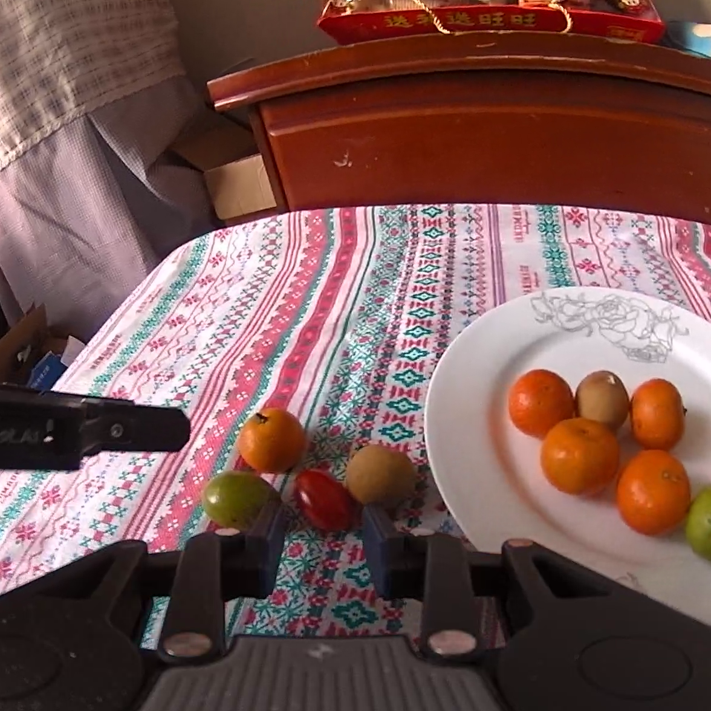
Operator: If this photo were rotated 90 degrees counterclockwise, would the round green fruit at pixel (238, 496) end up below or above the grey line drawing?
Robot: below
Operator: Which side of the grey line drawing would I tap, left or right as seen in the image, to move it farther from the oblong red cherry tomato at pixel (324, 499)?
Robot: left
Operator: Suppose a camera move to centre the brown fruit at pixel (602, 399) is too small. Which side of centre will the brown fruit at pixel (602, 399) still be on, right or left?
Robot: right
Operator: If each object's y is its pixel distance from the top edge of the image, which is farther from zero, the grey line drawing or the oblong red cherry tomato at pixel (324, 499)?
Robot: the oblong red cherry tomato
Operator: If the brown fruit at pixel (602, 399) started tipping sideways toward the oblong red cherry tomato at pixel (324, 499), which side of the brown fruit at pixel (602, 399), left or right as the camera sees it, would need a brace?
Robot: left
